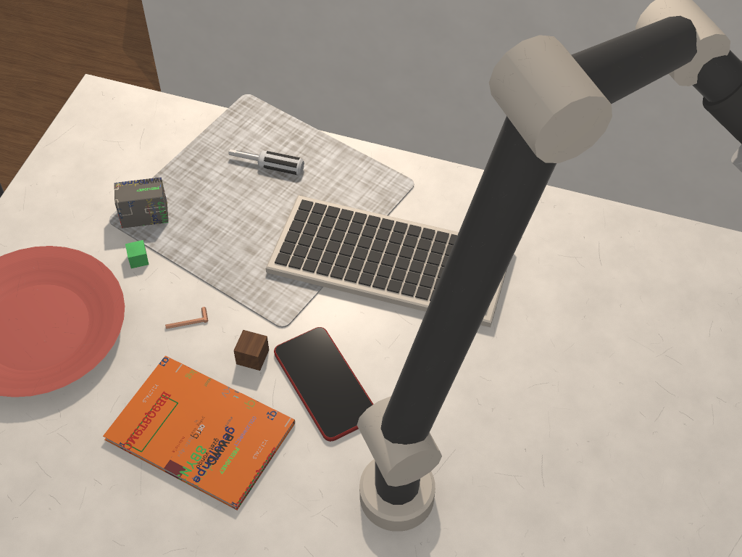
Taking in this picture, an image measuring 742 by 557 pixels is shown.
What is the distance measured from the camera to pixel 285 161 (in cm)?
154.5

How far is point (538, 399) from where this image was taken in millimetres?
1350

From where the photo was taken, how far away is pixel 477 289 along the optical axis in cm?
95.2

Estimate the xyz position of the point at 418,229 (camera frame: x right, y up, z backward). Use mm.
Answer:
(63, 65, -1482)

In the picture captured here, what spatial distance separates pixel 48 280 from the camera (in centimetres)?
145.1

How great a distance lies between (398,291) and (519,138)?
604 millimetres

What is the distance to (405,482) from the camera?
3.815 ft

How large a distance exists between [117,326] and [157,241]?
0.155 meters

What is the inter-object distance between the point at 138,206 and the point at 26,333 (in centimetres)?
21.9

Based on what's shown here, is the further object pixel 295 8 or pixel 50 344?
pixel 295 8

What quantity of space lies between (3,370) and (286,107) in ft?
2.472

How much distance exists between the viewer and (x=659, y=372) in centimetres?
137.3

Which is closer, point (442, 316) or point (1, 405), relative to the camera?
point (442, 316)

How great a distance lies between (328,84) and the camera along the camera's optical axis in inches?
72.65

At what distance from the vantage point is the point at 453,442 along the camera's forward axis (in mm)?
1317

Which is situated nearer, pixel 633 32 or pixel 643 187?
pixel 633 32

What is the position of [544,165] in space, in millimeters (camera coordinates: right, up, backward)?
(132, 86, -849)
